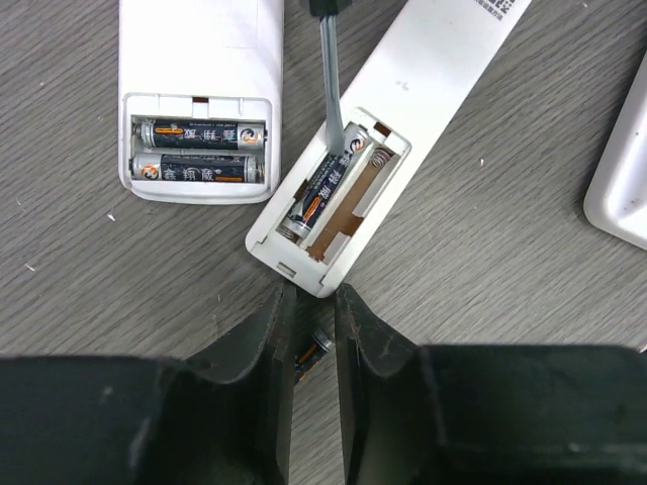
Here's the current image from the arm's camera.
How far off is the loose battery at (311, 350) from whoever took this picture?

Approx. 15.3 centimetres.

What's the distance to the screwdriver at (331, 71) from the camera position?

Approx. 11.4 centimetres.

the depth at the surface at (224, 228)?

Approx. 15.0 centimetres.

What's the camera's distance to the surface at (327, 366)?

Approx. 15.5 centimetres.

